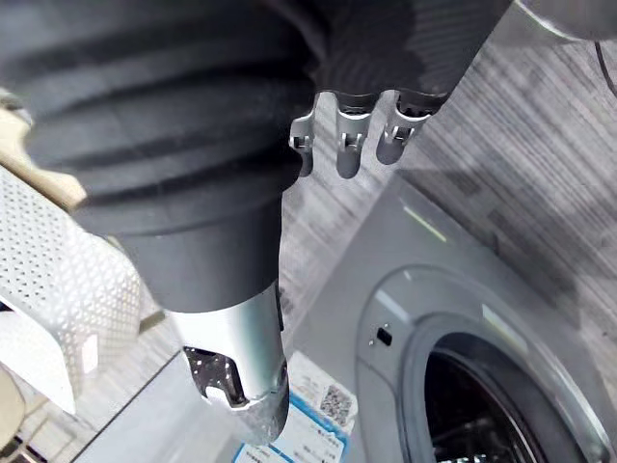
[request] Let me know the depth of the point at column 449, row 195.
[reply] 61.7 centimeters
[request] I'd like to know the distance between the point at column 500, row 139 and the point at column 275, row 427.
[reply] 63.8 centimeters
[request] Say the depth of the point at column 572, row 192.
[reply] 53.7 centimeters
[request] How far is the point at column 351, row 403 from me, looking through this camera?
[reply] 22.2 centimeters
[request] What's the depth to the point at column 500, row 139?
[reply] 53.7 centimeters
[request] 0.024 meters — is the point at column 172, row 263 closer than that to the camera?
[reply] no
